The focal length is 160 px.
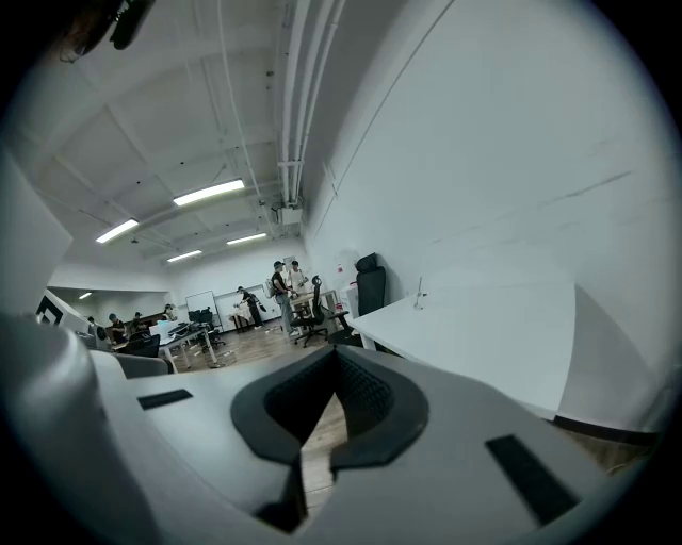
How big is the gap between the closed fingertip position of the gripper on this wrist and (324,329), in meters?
3.13

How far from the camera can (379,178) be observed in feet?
4.05

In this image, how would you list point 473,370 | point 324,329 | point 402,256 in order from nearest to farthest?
point 473,370 < point 402,256 < point 324,329

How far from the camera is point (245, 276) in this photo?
5.00 meters

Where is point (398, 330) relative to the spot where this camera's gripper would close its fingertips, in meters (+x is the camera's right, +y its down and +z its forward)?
(0.242, 0.203, 0.501)

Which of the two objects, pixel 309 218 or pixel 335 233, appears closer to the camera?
pixel 335 233

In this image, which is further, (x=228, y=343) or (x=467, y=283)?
(x=228, y=343)

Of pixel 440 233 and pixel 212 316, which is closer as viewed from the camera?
pixel 440 233

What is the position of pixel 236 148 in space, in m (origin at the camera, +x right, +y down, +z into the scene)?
(-1.843, -2.113, 2.183)

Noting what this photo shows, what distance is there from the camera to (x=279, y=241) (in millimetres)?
5357

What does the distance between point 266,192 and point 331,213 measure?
7.092 feet

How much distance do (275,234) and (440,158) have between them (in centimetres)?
522.3

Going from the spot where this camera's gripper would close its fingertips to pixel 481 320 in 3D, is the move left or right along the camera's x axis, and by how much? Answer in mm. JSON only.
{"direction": "right", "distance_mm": 477}

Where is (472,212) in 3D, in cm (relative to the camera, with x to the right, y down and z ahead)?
(65.5, -27.2, 64.3)

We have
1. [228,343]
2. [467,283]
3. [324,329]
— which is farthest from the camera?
[228,343]

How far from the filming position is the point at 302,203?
413.1cm

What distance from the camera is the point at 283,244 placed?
5.40 metres

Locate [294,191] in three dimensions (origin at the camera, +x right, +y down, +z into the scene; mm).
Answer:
(-859, -1451, 2842)

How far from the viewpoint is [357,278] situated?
1.86 metres

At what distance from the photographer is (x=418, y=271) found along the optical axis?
3.686 feet

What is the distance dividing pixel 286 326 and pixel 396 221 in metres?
3.25

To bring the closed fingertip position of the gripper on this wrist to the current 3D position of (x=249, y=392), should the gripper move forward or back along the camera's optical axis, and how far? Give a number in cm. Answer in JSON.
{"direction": "back", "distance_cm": 5.6}

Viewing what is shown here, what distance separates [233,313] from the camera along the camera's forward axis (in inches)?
189.50

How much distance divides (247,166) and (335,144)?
6.969 feet

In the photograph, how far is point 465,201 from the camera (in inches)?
26.08

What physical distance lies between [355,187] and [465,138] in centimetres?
122.6

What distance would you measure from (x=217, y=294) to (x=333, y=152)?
554.1 centimetres
